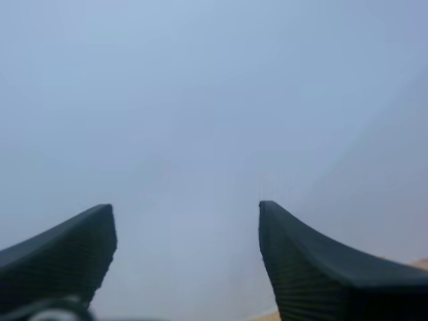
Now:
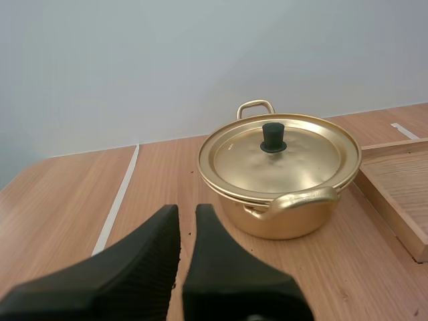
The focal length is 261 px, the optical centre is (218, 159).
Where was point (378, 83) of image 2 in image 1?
[400, 242]
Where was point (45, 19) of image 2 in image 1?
out of view
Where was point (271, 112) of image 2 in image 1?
out of view
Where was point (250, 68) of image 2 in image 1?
[257, 265]
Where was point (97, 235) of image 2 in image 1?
out of view
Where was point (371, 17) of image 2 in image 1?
[384, 195]
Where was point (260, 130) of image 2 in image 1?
out of view
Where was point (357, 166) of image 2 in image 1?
out of view
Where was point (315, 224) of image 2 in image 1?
out of view
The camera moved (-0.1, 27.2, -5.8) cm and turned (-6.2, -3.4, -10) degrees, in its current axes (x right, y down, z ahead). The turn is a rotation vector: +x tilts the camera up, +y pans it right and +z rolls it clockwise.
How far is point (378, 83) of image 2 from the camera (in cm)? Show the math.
Same point in image 1: (400, 242)
Lens distortion: small
Without the rotation = (400, 242) rotated by (6.2, 3.4, 10) degrees = (402, 246)
Parallax in y = 246 - 83 = 163 px
Pixels from centre = 246 - 159 = 87 px
Depth = (focal length * move down - pixels from centre * move ahead) / parallax = (261 * 27.2 - 87 * (-5.8)) / 163 = (7099.2 - (-504.6)) / 163 = 7603.8 / 163 = 46.6 cm
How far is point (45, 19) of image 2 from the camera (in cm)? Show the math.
Same point in image 1: out of view, so can't triangulate
Estimated depth ≈ 38.6 cm
